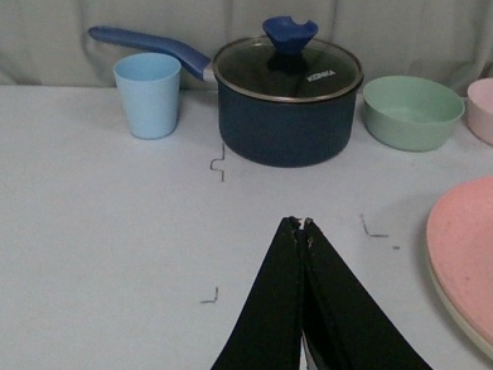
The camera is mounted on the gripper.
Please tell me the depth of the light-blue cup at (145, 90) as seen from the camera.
Maybe 558 millimeters.
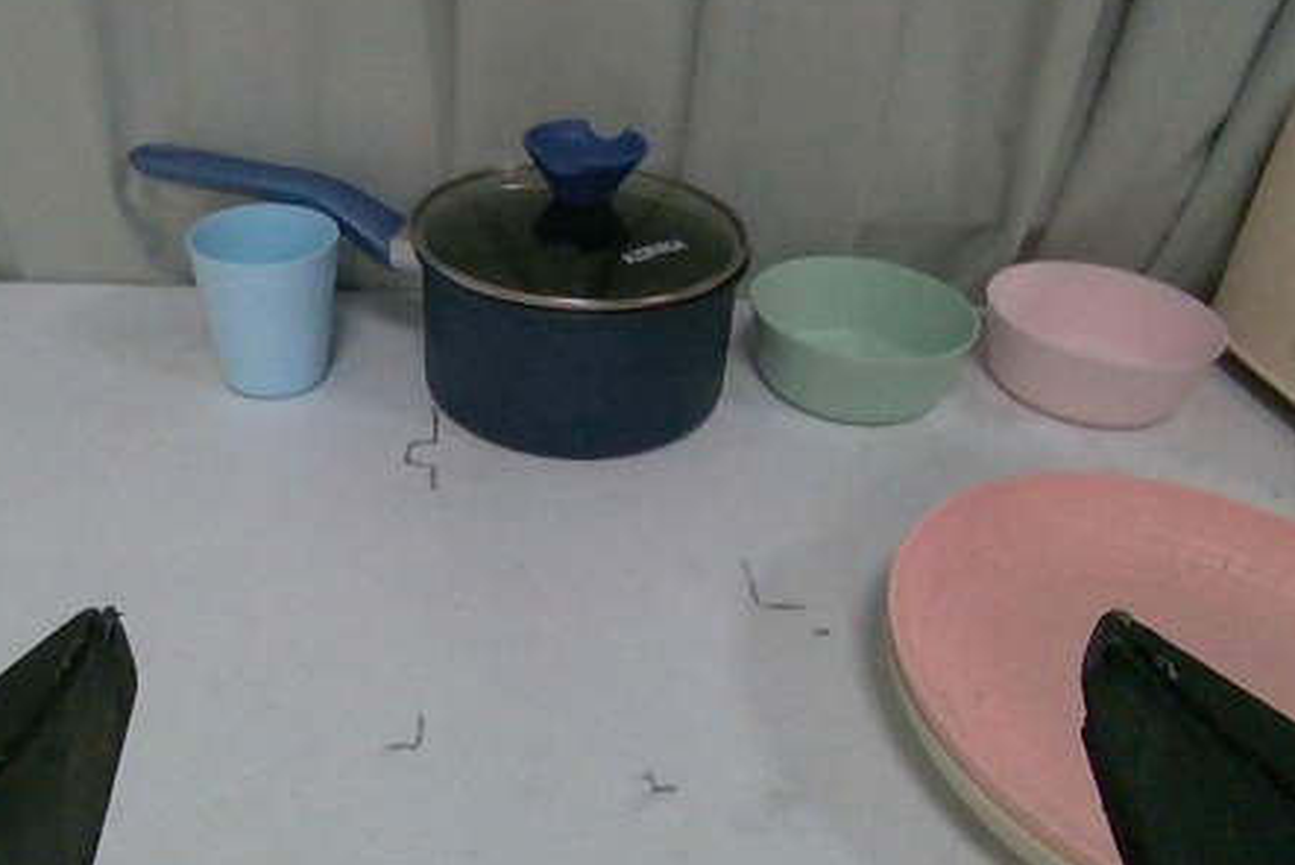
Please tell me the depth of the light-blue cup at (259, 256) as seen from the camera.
Maybe 630 millimeters.
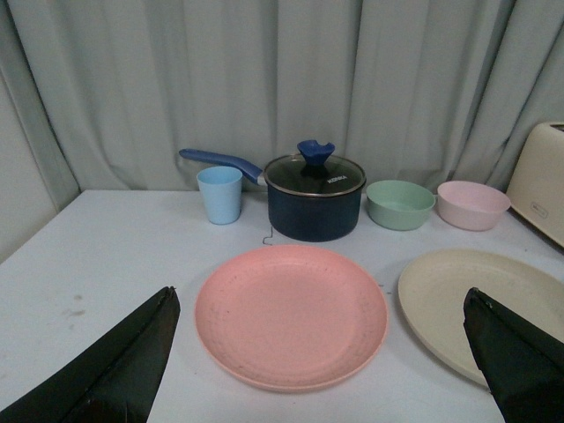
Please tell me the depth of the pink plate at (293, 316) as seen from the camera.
Maybe 437 millimeters.
